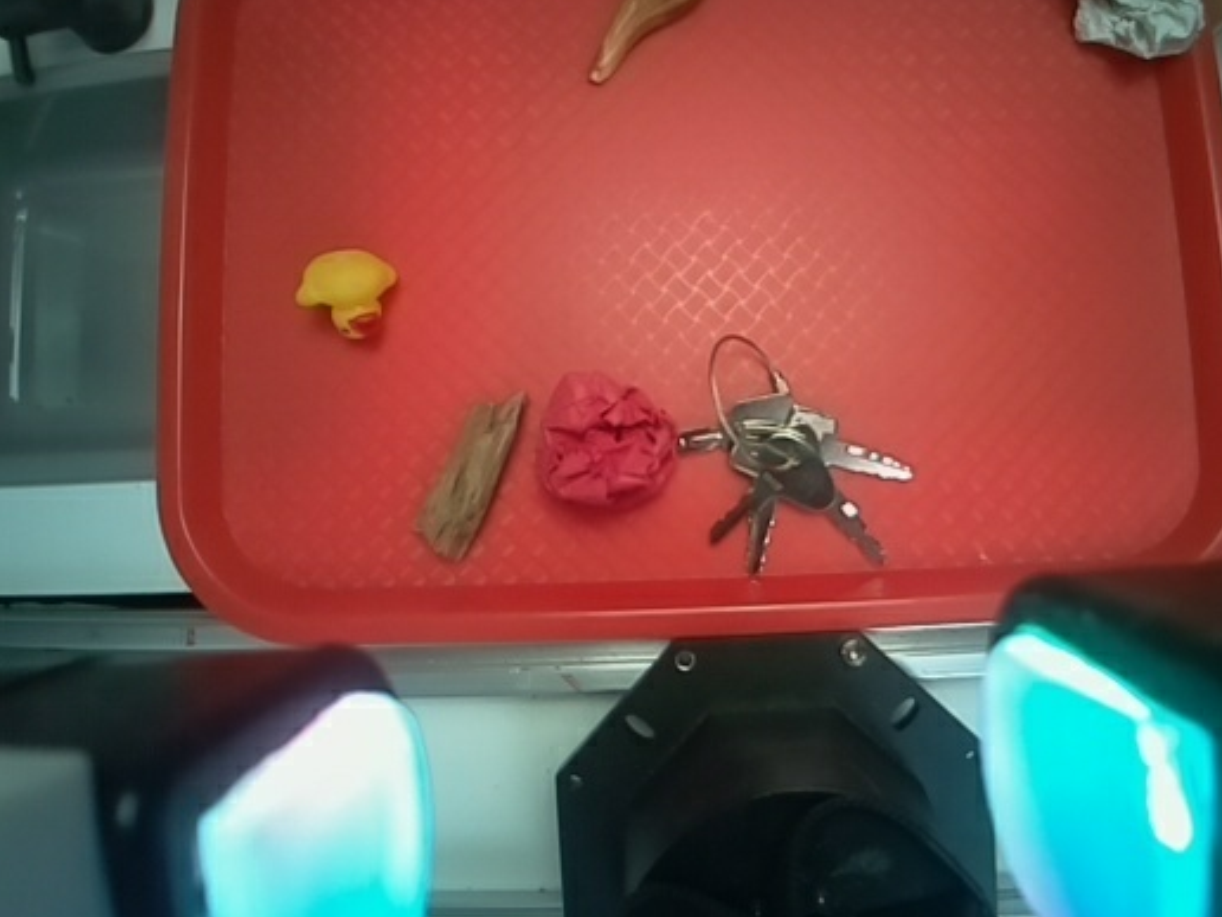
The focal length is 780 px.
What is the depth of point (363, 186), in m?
0.30
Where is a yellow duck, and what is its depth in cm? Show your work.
Position in the image: (349, 290)
Edges: (311, 263), (382, 311)
Apparent size = √((382 - 311)² + (311 - 263)²) = 86 px
Actual size ≈ 3.0 cm
Depth = focal length · actual size / apparent size = 780 · 3.0 / 86 = 27.2 cm
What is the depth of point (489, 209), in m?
0.30
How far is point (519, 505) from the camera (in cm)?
29.0
